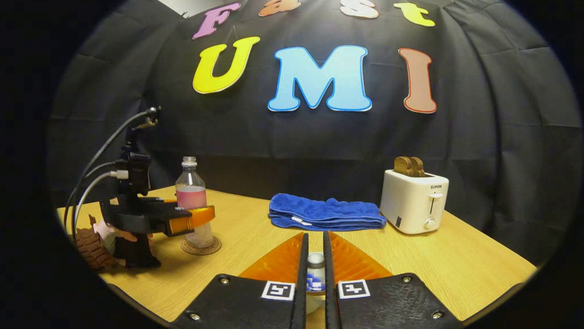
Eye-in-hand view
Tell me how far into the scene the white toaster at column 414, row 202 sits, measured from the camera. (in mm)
About 342 mm.
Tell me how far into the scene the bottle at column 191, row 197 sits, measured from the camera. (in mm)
About 274 mm.
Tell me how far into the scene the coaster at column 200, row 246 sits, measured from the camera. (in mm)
About 292 mm.
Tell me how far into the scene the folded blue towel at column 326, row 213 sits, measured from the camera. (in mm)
About 483 mm.
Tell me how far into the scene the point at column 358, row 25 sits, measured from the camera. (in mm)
About 543 mm.
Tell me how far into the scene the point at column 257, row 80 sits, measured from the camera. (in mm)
About 650 mm.
